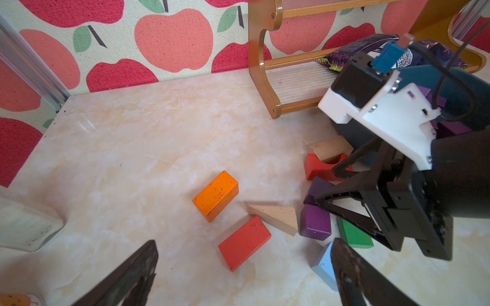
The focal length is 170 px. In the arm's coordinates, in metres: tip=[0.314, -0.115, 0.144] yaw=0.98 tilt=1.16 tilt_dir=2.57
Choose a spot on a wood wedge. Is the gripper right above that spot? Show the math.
Wood wedge: pixel (276, 219)
Going straight down, the gripper lands at: (246, 274)
Offset right in the picture ≈ 0.037 m
Offset up in the picture ≈ 0.049 m
Picture right, in the arm's axes = (cos(yaw), sin(yaw)) = (cos(0.98), sin(0.98)) = (0.557, 0.830)
Picture up, in the arm's axes = (-sin(yaw), cos(yaw)) = (-0.830, 0.557)
Move = offset right × picture right + offset up × picture up = 0.037 × (0.557, 0.830) + 0.049 × (-0.830, 0.557) = (-0.020, 0.058) m
New position = tip + move = (0.314, -0.115) + (-0.020, 0.058) = (0.294, -0.057) m
Distance to move = √((-0.020)² + 0.058²) = 0.061 m
Lined up (within 0.02 m)? 0.061 ≥ 0.02, so no
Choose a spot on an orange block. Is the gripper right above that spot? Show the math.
Orange block: pixel (216, 195)
Going straight down, the gripper lands at: (246, 274)
Offset right in the picture ≈ -0.038 m
Offset up in the picture ≈ 0.078 m
Picture right, in the arm's axes = (cos(yaw), sin(yaw)) = (cos(0.98), sin(0.98)) = (0.557, 0.830)
Picture up, in the arm's axes = (-sin(yaw), cos(yaw)) = (-0.830, 0.557)
Move = offset right × picture right + offset up × picture up = -0.038 × (0.557, 0.830) + 0.078 × (-0.830, 0.557) = (-0.086, 0.012) m
New position = tip + move = (0.314, -0.115) + (-0.086, 0.012) = (0.228, -0.103) m
Distance to move = √((-0.086)² + 0.012²) = 0.087 m
Lined up (within 0.02 m)? 0.087 ≥ 0.02, so no
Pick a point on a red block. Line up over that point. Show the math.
Red block: pixel (243, 242)
Going straight down, the gripper lands at: (246, 274)
Offset right in the picture ≈ -0.004 m
Offset up in the picture ≈ 0.029 m
Picture right, in the arm's axes = (cos(yaw), sin(yaw)) = (cos(0.98), sin(0.98)) = (0.557, 0.830)
Picture up, in the arm's axes = (-sin(yaw), cos(yaw)) = (-0.830, 0.557)
Move = offset right × picture right + offset up × picture up = -0.004 × (0.557, 0.830) + 0.029 × (-0.830, 0.557) = (-0.026, 0.013) m
New position = tip + move = (0.314, -0.115) + (-0.026, 0.013) = (0.288, -0.102) m
Distance to move = √((-0.026)² + 0.013²) = 0.029 m
Already lined up (within 0.02 m)? 0.029 ≥ 0.02, so no
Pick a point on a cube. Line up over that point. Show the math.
Cube: pixel (315, 222)
Going straight down, the gripper lands at: (246, 274)
Offset right in the picture ≈ 0.081 m
Offset up in the picture ≈ 0.044 m
Picture right, in the arm's axes = (cos(yaw), sin(yaw)) = (cos(0.98), sin(0.98)) = (0.557, 0.830)
Picture up, in the arm's axes = (-sin(yaw), cos(yaw)) = (-0.830, 0.557)
Move = offset right × picture right + offset up × picture up = 0.081 × (0.557, 0.830) + 0.044 × (-0.830, 0.557) = (0.009, 0.092) m
New position = tip + move = (0.314, -0.115) + (0.009, 0.092) = (0.323, -0.023) m
Distance to move = √(0.009² + 0.092²) = 0.092 m
Already lined up (within 0.02 m)? 0.092 ≥ 0.02, so no
